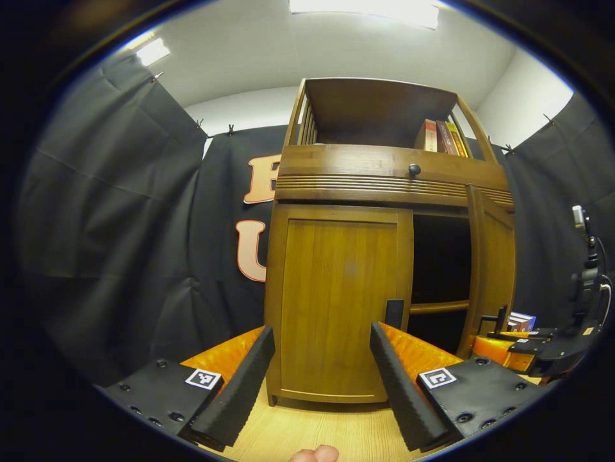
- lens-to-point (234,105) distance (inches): 53.7
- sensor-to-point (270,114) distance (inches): 50.1
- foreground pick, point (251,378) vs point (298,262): point (251,378)
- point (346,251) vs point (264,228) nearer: point (346,251)
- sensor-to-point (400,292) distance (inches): 14.2
